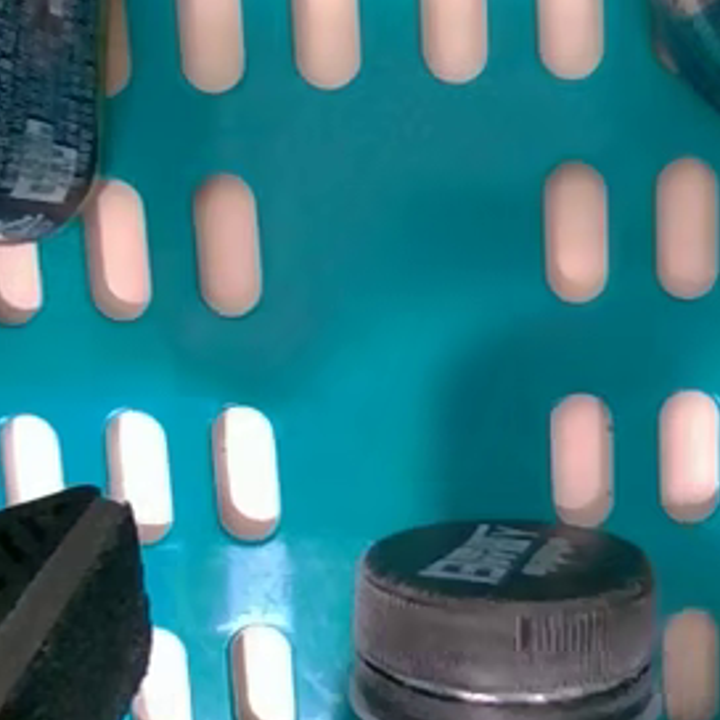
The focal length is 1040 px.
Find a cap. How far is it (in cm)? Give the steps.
Location: (504, 631)
Edge pixels: (356, 635), (652, 635)
Size in pixels = 652 - 356 = 296 px
True size: about 3.7 cm
Distance from the camera = focal length * true size / size in pixels = 1040 * 3.7 / 296 = 13.0 cm
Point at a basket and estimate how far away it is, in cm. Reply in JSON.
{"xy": [363, 305], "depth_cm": 16.8}
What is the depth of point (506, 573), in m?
0.13
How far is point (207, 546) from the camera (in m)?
0.17
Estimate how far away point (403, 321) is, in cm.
16.8
